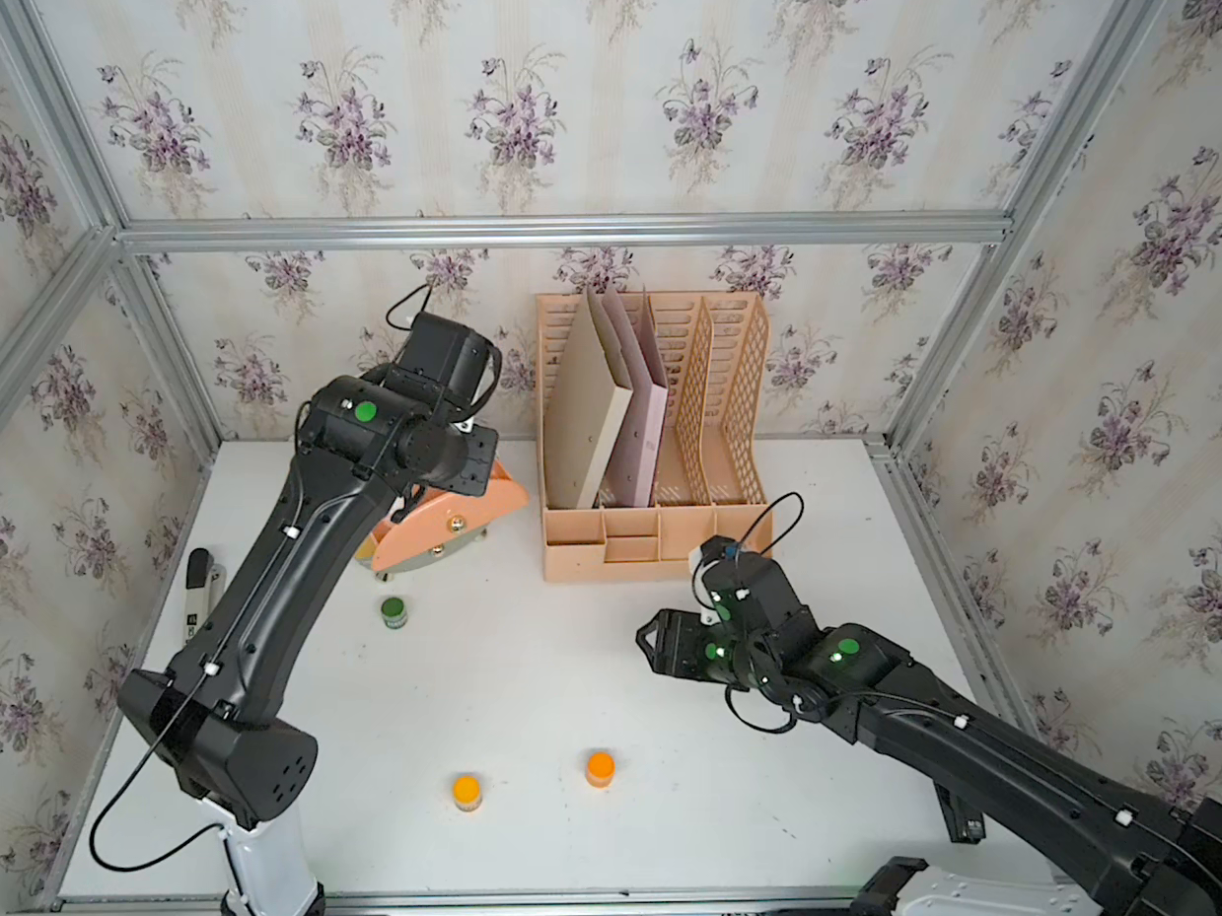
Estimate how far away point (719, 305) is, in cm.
109.4
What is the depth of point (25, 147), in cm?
81.3
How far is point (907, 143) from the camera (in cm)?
91.5
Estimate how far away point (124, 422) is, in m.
1.017
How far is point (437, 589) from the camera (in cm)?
102.4
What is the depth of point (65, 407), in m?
0.894
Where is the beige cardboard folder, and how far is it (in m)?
(576, 442), 1.050 m
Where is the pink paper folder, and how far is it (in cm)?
(630, 480), 102.0 cm
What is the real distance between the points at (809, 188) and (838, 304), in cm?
19.9
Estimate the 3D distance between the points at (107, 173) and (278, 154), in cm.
21.4
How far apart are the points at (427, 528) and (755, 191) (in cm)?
62.8
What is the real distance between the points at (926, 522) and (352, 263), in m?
0.991
